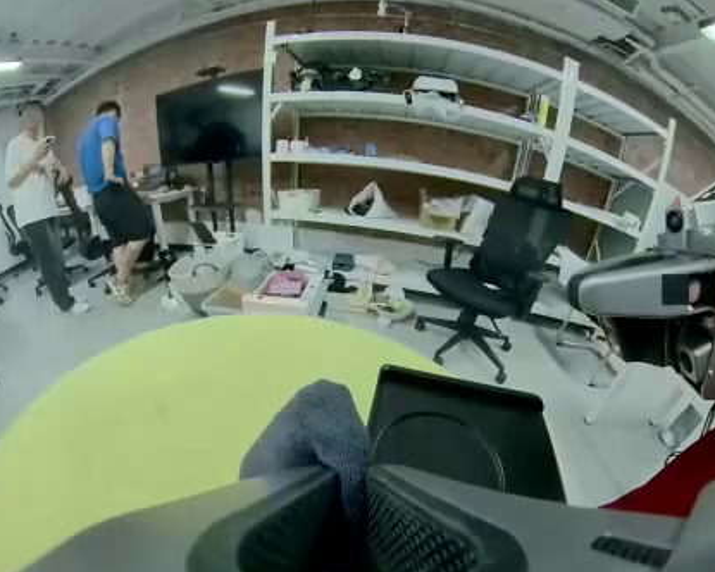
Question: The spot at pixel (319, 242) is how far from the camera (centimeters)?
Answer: 284.2 centimeters.

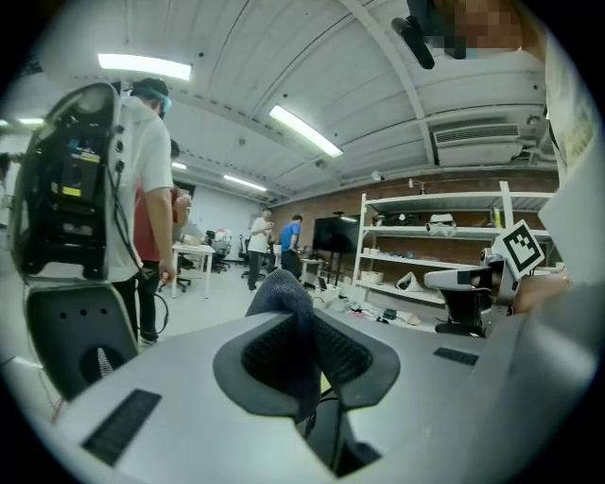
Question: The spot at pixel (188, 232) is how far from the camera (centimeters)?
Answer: 207.5 centimeters.

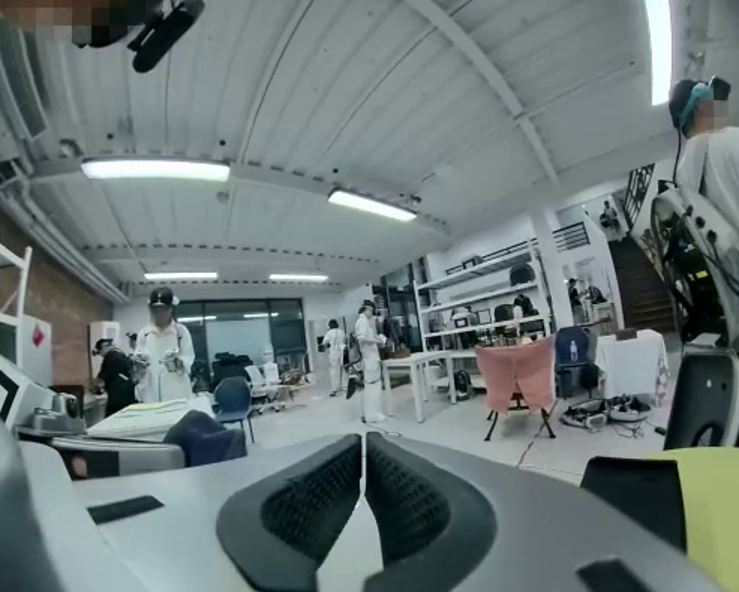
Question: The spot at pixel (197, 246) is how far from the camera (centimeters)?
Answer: 337.8 centimeters.

